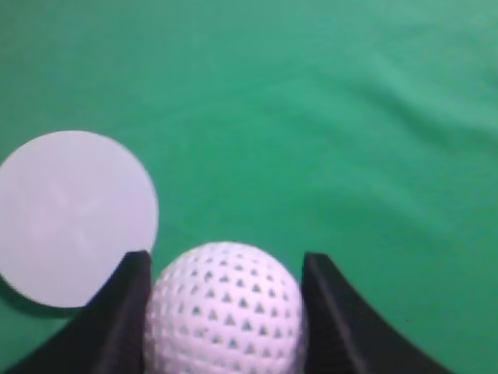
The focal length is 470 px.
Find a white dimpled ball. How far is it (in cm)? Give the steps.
Pixel: (223, 326)
Endpoints: (146, 328), (303, 328)
Size in pixels = 303 - 146 = 157 px
Actual size ~ 3.4 cm
Depth = focal length * actual size / size in pixels = 470 * 3.4 / 157 = 10.2 cm
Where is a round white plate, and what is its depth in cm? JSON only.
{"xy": [68, 215], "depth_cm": 32.0}
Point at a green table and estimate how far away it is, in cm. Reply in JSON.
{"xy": [346, 96], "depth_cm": 30.0}
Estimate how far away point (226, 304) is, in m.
0.096
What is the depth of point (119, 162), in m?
0.321
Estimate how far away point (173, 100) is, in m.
0.324
